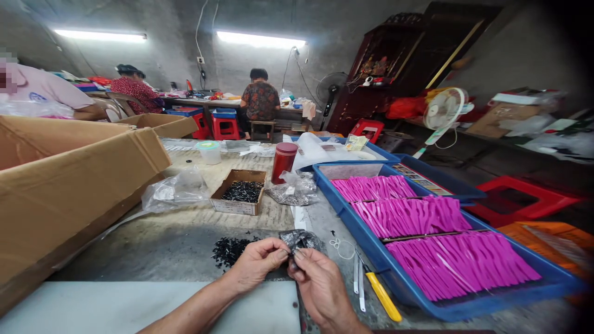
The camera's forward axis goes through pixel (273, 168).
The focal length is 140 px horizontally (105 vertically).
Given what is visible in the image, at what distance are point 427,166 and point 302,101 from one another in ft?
5.742

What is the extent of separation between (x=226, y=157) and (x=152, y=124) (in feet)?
3.121

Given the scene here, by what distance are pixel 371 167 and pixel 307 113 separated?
1.863 meters

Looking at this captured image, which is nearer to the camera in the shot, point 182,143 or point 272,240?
point 272,240

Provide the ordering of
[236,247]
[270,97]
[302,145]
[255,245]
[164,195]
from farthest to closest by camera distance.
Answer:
[270,97] → [302,145] → [164,195] → [236,247] → [255,245]

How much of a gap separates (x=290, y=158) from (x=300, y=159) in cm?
13.5

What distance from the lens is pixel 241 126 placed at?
2505 mm

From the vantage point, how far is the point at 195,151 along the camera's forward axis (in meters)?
0.673

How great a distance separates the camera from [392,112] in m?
1.937

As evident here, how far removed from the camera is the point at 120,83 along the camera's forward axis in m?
1.520

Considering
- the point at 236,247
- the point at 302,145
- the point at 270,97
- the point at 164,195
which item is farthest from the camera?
the point at 270,97

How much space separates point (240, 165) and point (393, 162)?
63.3 cm

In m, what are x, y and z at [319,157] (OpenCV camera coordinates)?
(0.183, -0.057, 0.571)

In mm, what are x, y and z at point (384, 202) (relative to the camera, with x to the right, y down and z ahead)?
(255, 102, 331)

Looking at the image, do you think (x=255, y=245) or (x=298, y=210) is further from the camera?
(x=298, y=210)

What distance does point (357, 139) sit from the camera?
75.3cm

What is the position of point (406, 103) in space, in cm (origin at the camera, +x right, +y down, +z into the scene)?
(165.7, -107.4, 179.6)

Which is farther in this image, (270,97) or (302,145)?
(270,97)

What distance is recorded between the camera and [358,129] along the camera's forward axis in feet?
7.204

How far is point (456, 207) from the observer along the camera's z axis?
0.344 meters

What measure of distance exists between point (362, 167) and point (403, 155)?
0.637 metres

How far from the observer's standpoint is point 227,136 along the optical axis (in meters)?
2.315

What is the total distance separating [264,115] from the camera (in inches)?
71.92
